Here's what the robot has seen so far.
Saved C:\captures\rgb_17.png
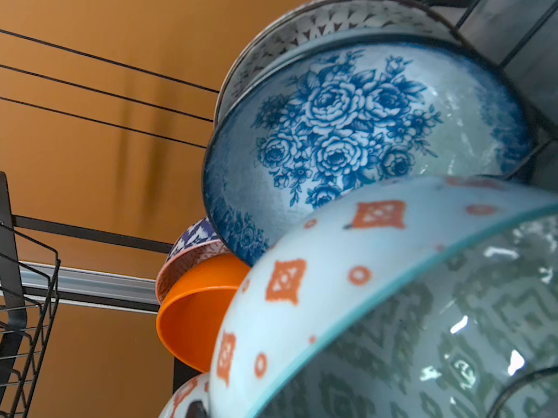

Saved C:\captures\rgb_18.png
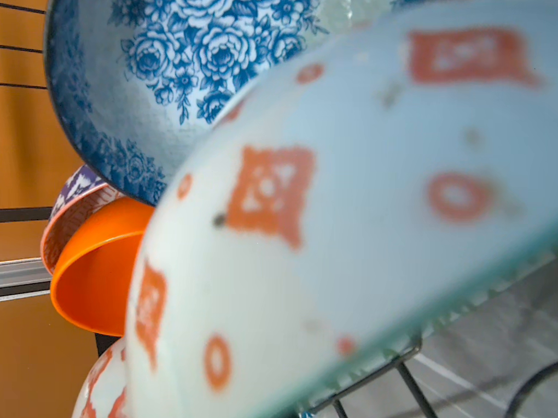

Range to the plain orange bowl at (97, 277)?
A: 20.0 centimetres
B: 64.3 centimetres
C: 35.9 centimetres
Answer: A
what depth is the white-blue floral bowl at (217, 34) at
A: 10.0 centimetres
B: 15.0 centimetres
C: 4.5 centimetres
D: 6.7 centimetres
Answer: B
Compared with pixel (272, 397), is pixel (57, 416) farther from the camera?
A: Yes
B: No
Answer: A
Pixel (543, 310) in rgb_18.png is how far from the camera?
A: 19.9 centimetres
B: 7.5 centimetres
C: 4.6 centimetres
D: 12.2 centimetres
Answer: D
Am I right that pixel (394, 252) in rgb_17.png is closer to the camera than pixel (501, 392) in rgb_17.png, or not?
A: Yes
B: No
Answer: A
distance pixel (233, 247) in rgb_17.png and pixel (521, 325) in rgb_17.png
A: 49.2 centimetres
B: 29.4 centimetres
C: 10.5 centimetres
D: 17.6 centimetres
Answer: C
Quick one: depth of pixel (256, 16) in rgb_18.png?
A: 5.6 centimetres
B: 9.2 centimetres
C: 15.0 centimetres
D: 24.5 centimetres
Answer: C
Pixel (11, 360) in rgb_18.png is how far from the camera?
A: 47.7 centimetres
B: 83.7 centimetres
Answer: A
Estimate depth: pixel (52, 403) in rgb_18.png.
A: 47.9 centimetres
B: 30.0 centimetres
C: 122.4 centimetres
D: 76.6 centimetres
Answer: A
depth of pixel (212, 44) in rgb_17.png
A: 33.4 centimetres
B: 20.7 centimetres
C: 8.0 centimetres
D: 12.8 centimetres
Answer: A
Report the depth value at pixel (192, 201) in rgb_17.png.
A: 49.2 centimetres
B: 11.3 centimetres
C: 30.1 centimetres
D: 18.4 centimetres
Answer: A
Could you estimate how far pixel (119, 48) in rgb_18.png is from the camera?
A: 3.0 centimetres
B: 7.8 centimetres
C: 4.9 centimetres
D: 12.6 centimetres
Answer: D
